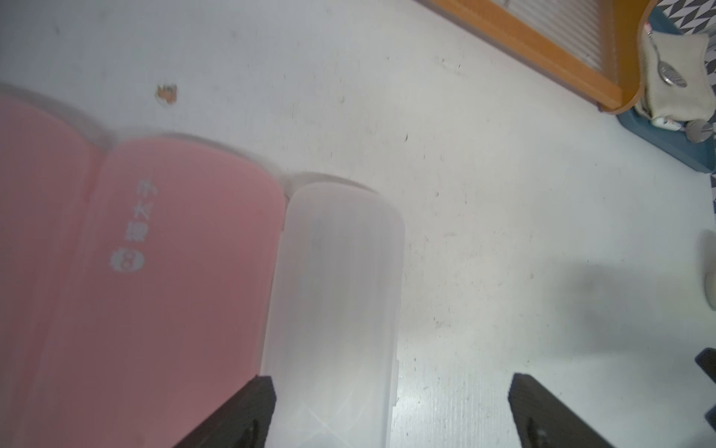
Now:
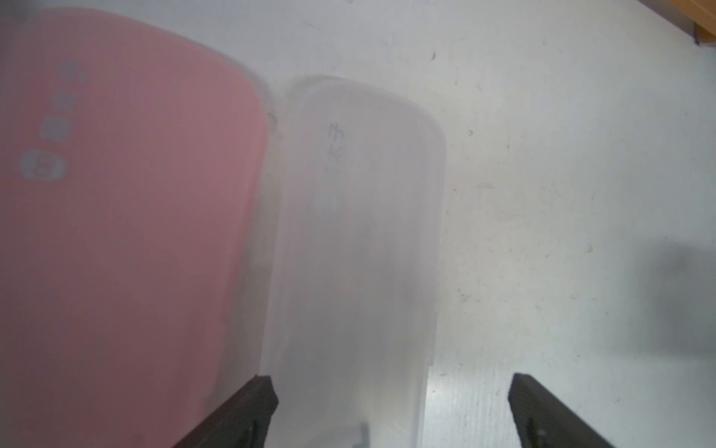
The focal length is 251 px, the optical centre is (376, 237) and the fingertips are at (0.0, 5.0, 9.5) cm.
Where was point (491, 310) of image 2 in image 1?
[460, 332]
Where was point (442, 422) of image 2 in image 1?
[426, 427]
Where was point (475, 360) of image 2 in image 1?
[449, 373]
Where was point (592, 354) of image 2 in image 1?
[538, 359]
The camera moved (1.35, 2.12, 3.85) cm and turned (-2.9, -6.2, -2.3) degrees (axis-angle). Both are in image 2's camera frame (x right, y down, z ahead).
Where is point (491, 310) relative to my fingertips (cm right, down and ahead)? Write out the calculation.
Match in image 1: (460, 332)
Lens distortion: small, but non-square pixels can throw off triangulation
Depth ≈ 15.7 cm
Right of the camera ≈ 7.2 cm
Down from the camera ≈ 4.2 cm
Offset = (right, down, depth) - fingertips = (7.2, 4.2, 15.7) - (0.0, 5.0, 9.5) = (7.2, -0.8, 6.2) cm
Between the fingers? no
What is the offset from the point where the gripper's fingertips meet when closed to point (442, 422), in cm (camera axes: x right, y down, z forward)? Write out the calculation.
Match in image 1: (426, 427)
Lens distortion: small
With the camera's turn undone = (426, 427) rotated by (2.9, 6.2, 2.3) degrees = (445, 415)
Parallax in y = 415 - 422 = -7 px, too small to triangulate
Depth ≈ 14.3 cm
Right of the camera ≈ 3.7 cm
Down from the camera ≈ 9.9 cm
Offset = (right, down, depth) - fingertips = (3.7, 9.9, 14.3) - (0.0, 5.0, 9.5) = (3.7, 4.9, 4.8) cm
Between the fingers? no
